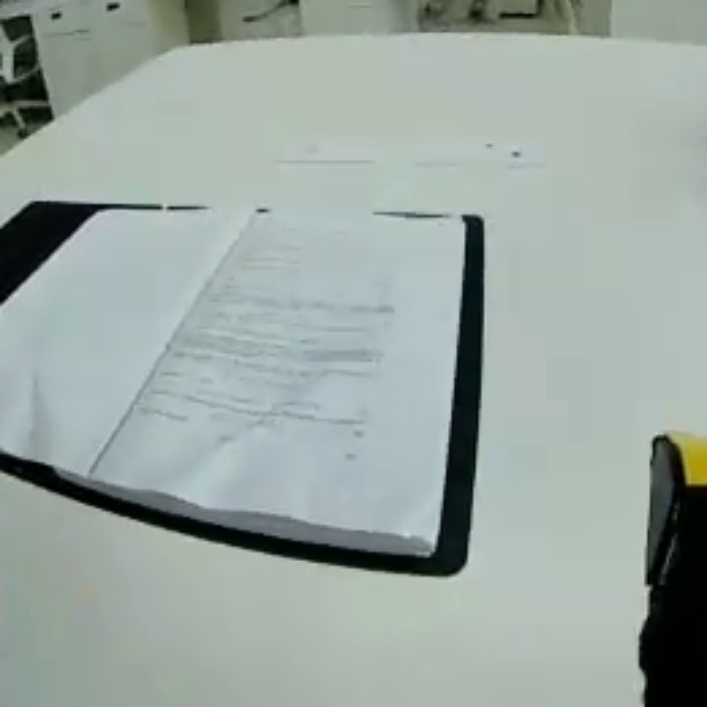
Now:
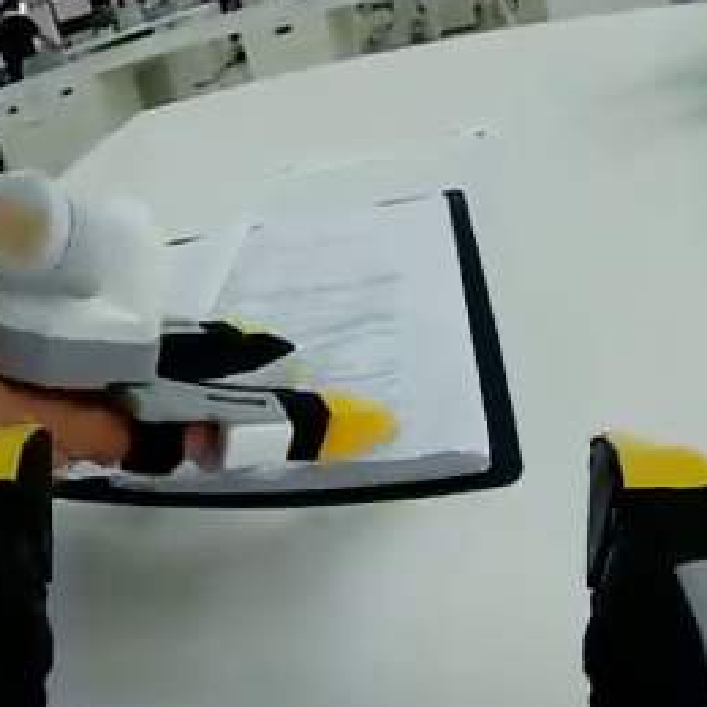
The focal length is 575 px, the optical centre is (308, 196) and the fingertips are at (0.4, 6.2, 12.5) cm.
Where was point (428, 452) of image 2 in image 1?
[371, 528]
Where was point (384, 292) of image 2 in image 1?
[375, 325]
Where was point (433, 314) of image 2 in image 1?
[418, 363]
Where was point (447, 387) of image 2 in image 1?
[409, 455]
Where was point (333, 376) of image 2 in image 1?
[298, 413]
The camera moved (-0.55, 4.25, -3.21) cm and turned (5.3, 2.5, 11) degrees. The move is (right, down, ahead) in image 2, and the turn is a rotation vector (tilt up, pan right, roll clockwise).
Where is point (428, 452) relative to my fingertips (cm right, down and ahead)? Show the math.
Same point in image 1: (371, 528)
Lens distortion: too large to triangulate
Depth by eye ≈ 25.2 cm
Right of the camera ≈ 5.7 cm
Down from the camera ≈ 12.3 cm
Offset = (right, down, depth) - fingertips = (5.7, 12.3, 25.2) - (0.4, 6.2, 12.5) = (5.3, 6.1, 12.7) cm
Between the fingers? no
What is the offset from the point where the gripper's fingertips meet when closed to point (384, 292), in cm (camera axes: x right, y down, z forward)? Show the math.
Same point in image 1: (375, 325)
Lens distortion: small
Corrected for the turn = (375, 325) rotated by (-5.3, -2.5, -11) degrees = (380, 368)
Disparity in y = 368 - 292 = 76 px
Pixels from centre = 368 - 196 = 172 px
Depth = (focal length × move down - pixels from centre × move ahead) / disparity = (575 × 4.25 - 172 × (-3.21)) / 76 = (2443.75 - (-552.12)) / 76 = 2995.87 / 76 = 39.4 cm
Right of the camera ≈ 5.3 cm
Down from the camera ≈ 6.7 cm
Offset = (right, down, depth) - fingertips = (5.3, 6.7, 39.4) - (0.4, 6.2, 12.5) = (4.9, 0.5, 26.9) cm
Between the fingers? no
